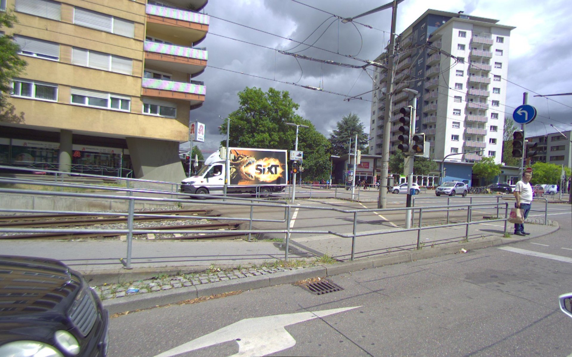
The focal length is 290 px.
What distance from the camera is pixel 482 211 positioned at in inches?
549

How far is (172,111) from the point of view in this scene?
83.6 ft

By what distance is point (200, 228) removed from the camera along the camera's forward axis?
847 cm

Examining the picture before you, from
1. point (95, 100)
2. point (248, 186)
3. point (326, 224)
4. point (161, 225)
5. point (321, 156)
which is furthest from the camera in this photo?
point (321, 156)

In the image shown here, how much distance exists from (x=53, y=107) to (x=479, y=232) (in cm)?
2603

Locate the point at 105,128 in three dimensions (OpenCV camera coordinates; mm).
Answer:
(-13827, -3767, 22202)

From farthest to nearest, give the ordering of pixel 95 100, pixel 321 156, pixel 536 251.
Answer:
pixel 321 156
pixel 95 100
pixel 536 251

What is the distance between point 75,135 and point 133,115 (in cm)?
604

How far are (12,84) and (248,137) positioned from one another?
18607 millimetres

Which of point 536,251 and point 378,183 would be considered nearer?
point 536,251

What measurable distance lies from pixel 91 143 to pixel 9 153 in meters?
5.30

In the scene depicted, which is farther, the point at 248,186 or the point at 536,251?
the point at 248,186

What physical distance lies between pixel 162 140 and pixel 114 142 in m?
4.68

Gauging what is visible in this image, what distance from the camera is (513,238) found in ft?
25.4

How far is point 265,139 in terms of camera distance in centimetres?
2967

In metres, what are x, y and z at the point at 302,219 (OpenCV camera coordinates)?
(0.46, 1.22, 9.62)

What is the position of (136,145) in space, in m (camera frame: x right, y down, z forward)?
(-12.55, -2.75, 24.24)

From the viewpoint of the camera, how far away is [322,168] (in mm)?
60991

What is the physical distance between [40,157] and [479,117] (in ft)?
251

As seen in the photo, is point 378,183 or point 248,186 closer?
point 378,183

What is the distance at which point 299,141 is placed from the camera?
64052 millimetres

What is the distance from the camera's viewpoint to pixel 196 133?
79.6 ft

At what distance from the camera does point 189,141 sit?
69.8ft
